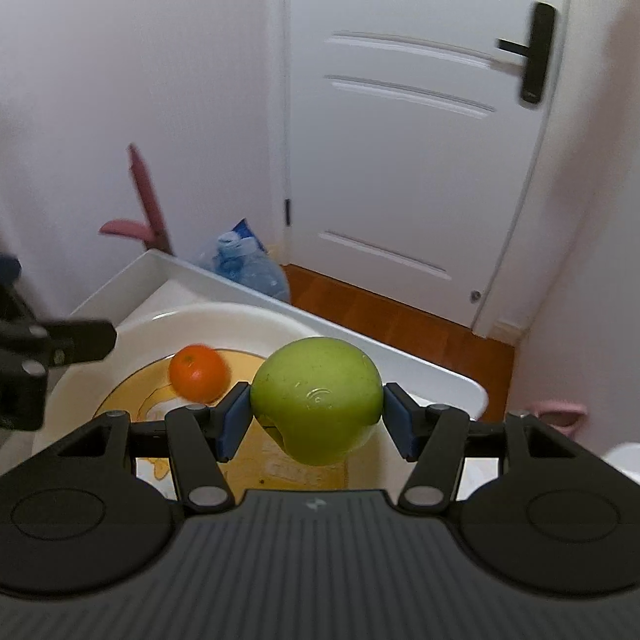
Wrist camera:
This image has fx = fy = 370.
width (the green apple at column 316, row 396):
0.045 metres
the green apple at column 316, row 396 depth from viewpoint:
0.116 metres
